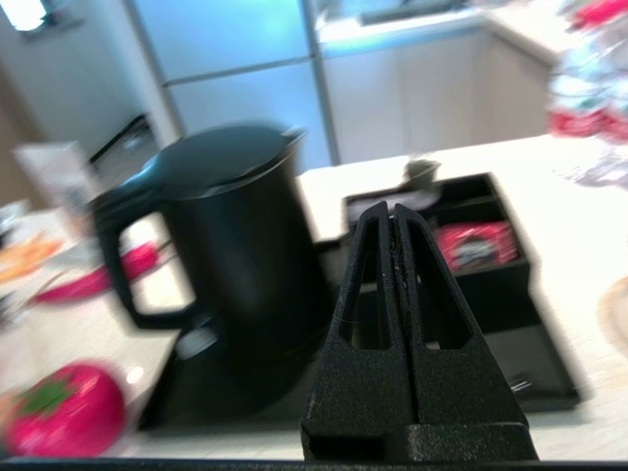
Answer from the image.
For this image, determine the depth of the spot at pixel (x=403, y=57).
174 centimetres or so.
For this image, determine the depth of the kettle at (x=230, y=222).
32 centimetres or so.
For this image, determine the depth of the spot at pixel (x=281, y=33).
169 centimetres or so.
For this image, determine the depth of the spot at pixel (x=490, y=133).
176 centimetres or so.
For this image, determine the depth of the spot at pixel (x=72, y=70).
352 centimetres or so.
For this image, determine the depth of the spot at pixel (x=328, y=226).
55 centimetres or so.
